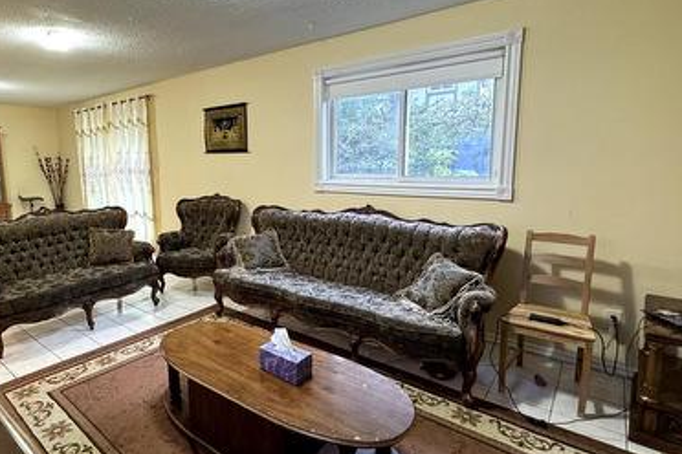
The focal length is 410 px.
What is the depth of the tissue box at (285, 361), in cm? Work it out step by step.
Edges: (259, 363), (312, 363)
True size: about 24.1 cm
Size in pixels = 312 - 259 = 53 px
Distance from the camera = focal length * true size / size in pixels = 410 * 24.1 / 53 = 186.4 cm
